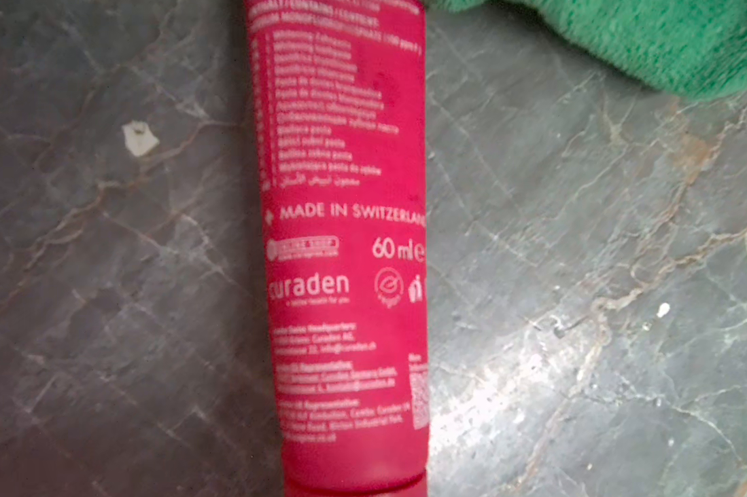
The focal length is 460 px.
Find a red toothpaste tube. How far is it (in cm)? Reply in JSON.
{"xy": [336, 18], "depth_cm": 8.8}
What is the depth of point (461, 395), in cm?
11.6
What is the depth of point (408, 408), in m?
0.082
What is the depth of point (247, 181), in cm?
10.6
